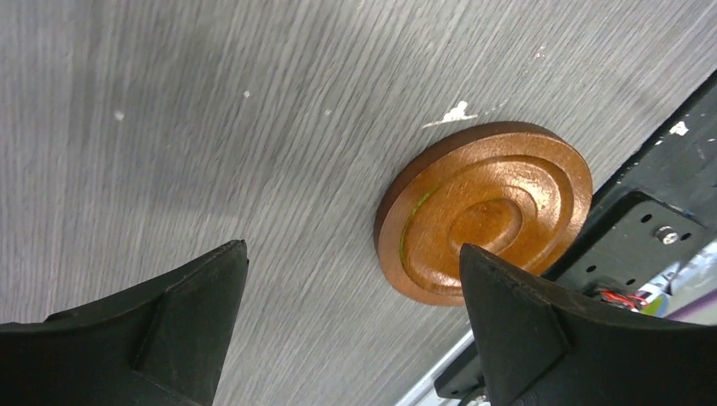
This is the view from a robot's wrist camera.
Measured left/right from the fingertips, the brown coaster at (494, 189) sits 6 cm to the right.
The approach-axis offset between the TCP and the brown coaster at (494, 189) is 3 cm.
